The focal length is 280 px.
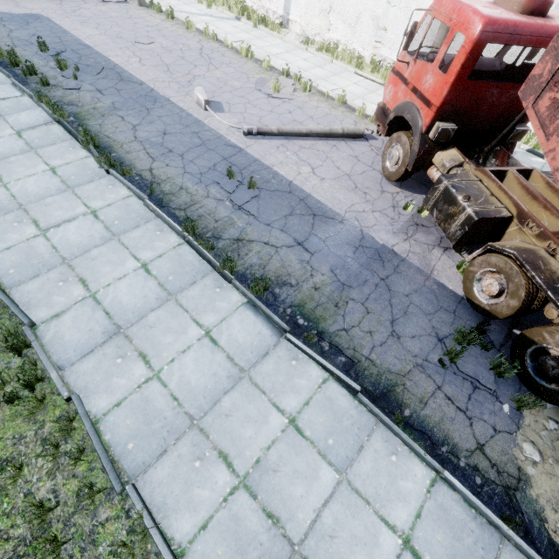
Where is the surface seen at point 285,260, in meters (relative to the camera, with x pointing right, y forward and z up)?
(0.12, 6.06, 0.41)

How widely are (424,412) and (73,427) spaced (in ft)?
17.1

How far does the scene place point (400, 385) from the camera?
4777mm

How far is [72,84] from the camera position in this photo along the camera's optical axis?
365 inches

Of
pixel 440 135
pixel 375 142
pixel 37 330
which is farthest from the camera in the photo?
pixel 375 142

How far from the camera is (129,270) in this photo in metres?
5.46

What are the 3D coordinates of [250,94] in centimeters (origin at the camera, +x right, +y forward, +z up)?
(-110, 1048, 693)

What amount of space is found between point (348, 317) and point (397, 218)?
11.5 ft

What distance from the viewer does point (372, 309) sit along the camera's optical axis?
5602 mm

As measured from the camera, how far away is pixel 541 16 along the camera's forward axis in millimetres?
5445

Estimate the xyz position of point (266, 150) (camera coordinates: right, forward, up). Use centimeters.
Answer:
(-38, 845, 389)

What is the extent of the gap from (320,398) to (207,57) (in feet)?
47.0

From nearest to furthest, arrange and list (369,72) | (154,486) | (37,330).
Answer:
(154,486) < (37,330) < (369,72)

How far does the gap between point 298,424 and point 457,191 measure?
213 inches

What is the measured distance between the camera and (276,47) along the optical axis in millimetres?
13719

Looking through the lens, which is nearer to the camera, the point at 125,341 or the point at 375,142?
the point at 125,341

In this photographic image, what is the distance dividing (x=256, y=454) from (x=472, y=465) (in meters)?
3.25

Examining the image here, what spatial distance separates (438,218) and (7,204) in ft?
30.9

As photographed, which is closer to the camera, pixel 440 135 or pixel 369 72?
pixel 440 135

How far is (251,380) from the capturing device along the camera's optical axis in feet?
14.9

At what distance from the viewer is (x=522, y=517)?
387cm

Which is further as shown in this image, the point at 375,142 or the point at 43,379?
the point at 375,142

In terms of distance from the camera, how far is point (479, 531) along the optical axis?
3758mm
